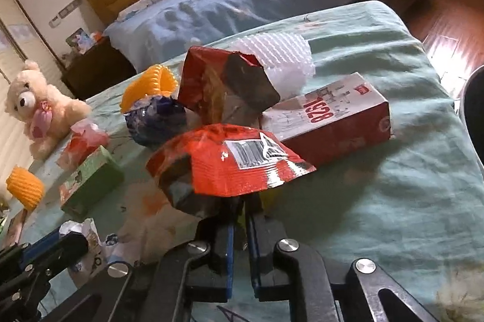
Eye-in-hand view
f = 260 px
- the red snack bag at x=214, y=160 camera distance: 9.7 centimeters
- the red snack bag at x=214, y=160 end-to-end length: 5.6 centimeters
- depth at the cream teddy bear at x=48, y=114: 44.0 centimeters
